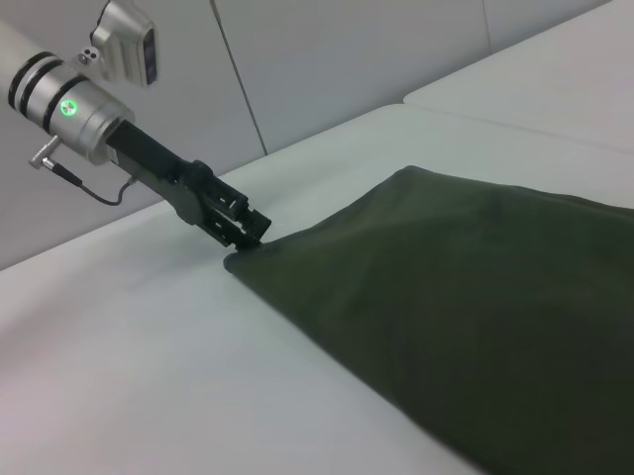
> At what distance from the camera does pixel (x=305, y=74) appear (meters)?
0.837 meters
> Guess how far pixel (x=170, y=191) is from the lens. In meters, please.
0.560 meters
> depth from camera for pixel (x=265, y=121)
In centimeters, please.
83.6 centimeters
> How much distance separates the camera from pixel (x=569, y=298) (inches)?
15.3 inches
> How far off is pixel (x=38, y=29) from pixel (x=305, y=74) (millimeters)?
335 millimeters
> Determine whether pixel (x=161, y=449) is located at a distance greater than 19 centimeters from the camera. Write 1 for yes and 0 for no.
1
